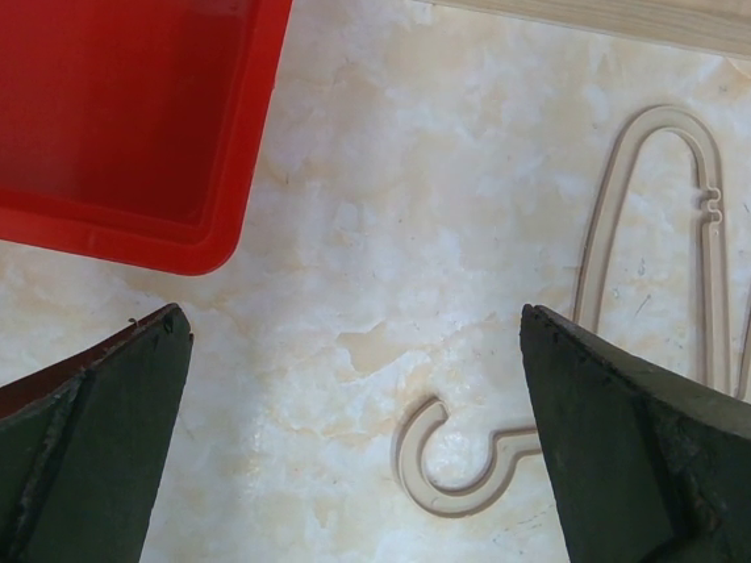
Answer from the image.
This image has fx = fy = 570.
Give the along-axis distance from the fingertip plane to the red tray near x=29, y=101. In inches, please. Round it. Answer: 7
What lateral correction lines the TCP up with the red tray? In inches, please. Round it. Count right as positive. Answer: -7
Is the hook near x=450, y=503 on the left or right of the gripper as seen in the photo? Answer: right
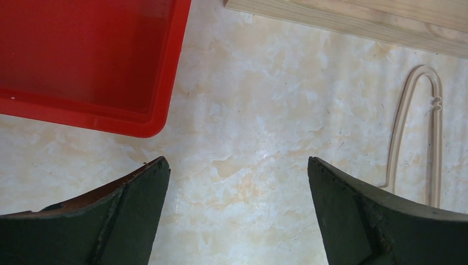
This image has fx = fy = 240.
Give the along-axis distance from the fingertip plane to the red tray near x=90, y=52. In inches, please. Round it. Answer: 6
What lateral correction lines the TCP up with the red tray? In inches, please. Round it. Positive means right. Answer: -7
